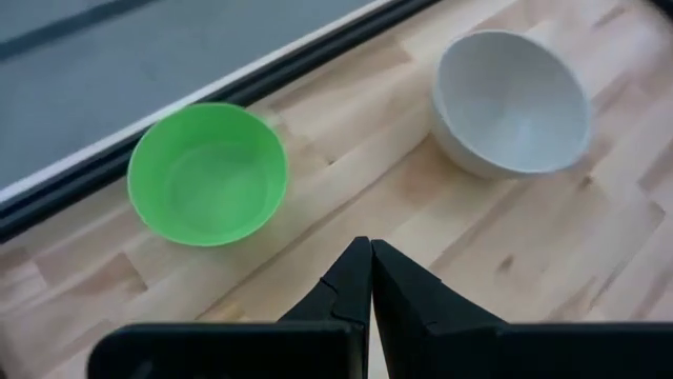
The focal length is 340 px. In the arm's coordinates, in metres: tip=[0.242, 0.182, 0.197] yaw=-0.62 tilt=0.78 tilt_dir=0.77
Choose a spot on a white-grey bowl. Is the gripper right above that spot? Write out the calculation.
White-grey bowl: pixel (513, 102)
Where the gripper would land: (311, 309)
Error right in the image: about 0.218 m
Error up in the image: about 0.221 m
Image right, in the arm's axes = (cos(yaw), sin(yaw)) = (cos(-0.62), sin(-0.62)) = (0.814, -0.581)
Image up, in the arm's axes = (-sin(yaw), cos(yaw)) = (0.581, 0.814)
Move = error right * image right + error up * image up = 0.218 * (0.814, -0.581) + 0.221 * (0.581, 0.814) = (0.306, 0.053) m
Target = tip + move = (0.242, 0.182) + (0.306, 0.053) = (0.548, 0.235) m
Length of the move = sqrt(0.306^2 + 0.053^2) = 0.311 m
Lined up (within 0.02 m)? 0.311 >= 0.02, so no
